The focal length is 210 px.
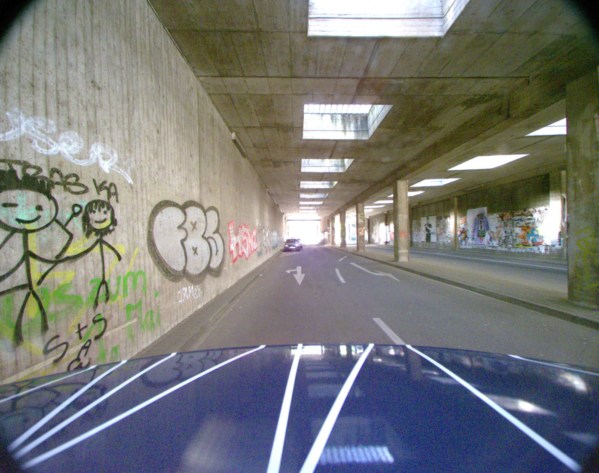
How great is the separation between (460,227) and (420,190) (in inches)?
211

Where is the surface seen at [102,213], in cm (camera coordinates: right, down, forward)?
(-217, -28, 231)

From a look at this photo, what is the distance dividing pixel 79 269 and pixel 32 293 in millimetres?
409

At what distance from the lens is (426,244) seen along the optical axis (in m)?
22.2

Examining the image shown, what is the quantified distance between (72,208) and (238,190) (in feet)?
18.9

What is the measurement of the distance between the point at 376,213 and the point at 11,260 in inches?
1417

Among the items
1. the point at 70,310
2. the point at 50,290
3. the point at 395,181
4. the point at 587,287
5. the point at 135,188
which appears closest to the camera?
the point at 50,290

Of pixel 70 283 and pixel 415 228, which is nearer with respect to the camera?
pixel 70 283

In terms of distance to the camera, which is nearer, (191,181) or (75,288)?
(75,288)

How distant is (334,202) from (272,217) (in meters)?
6.54

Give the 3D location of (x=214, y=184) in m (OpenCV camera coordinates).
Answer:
(-2.20, -1.40, 5.40)

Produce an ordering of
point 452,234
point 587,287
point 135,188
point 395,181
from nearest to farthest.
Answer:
point 135,188 < point 587,287 < point 395,181 < point 452,234

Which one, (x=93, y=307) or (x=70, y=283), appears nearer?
(x=70, y=283)

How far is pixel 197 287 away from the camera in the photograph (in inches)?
173

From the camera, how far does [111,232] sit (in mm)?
2410

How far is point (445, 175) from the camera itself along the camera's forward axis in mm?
11732

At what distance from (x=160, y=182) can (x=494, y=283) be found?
28.6ft

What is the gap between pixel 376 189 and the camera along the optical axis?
13.3 meters

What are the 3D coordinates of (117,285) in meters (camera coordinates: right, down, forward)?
(-2.16, 0.55, 2.47)

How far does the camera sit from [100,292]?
2250 millimetres

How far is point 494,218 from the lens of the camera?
14326 millimetres

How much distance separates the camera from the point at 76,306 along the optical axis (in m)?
2.02

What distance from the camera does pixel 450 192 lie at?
688 inches
